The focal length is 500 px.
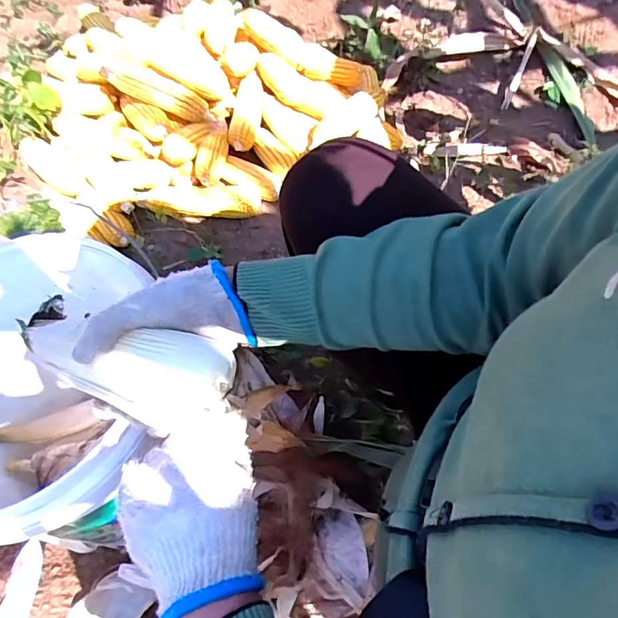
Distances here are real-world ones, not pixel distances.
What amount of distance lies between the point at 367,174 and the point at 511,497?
0.890ft

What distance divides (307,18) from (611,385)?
130.0cm

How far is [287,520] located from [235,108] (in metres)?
0.726

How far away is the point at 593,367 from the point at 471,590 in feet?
0.315

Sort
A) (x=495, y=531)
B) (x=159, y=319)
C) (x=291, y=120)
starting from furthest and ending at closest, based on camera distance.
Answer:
(x=291, y=120), (x=159, y=319), (x=495, y=531)

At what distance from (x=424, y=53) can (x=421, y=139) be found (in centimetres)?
21.8

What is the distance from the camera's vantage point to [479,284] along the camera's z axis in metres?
0.326

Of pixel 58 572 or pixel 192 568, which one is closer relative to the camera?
pixel 192 568

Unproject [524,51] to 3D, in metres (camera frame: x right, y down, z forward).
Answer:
(0.485, -0.580, 1.120)

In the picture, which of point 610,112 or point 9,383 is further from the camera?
point 610,112

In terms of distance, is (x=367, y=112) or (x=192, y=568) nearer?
(x=192, y=568)

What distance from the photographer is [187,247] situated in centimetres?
88.3

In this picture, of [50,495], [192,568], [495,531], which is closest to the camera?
[495,531]

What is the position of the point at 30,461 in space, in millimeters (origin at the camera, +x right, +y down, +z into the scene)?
(-379, 208, 679)

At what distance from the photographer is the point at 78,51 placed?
3.579 feet

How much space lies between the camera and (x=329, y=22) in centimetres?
123.1

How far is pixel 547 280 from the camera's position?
0.277 meters

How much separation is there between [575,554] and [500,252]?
18.8 cm

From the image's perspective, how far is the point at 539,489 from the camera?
0.184m

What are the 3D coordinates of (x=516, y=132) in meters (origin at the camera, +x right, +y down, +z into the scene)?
(0.439, -0.372, 1.052)

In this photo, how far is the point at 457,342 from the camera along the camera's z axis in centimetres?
34.5

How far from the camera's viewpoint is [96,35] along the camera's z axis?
1053 mm

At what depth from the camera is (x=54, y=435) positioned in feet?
2.332
